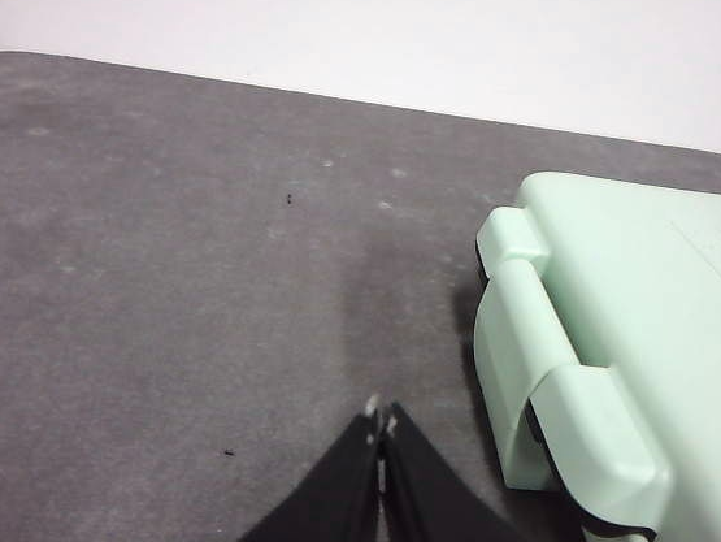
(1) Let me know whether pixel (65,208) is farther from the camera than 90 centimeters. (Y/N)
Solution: N
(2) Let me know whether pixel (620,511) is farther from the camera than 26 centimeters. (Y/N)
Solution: N
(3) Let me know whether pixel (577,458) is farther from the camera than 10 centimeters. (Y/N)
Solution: Y
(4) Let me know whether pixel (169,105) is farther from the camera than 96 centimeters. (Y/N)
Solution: N
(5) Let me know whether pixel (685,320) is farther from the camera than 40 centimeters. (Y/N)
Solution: N
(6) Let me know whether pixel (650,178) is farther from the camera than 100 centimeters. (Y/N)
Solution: N
